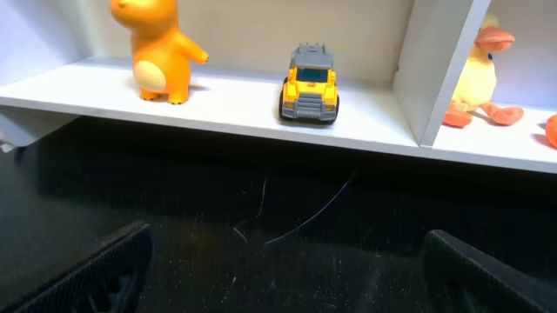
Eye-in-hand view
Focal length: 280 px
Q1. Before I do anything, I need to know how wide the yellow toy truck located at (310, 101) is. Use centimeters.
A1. 5.3 centimeters

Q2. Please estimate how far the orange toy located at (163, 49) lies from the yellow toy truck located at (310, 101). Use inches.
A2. 6.8 inches

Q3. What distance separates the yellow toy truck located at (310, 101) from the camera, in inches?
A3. 11.2 inches

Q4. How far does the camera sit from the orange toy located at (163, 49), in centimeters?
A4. 30.9 centimeters

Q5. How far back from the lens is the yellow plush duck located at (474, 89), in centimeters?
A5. 31.7 centimeters

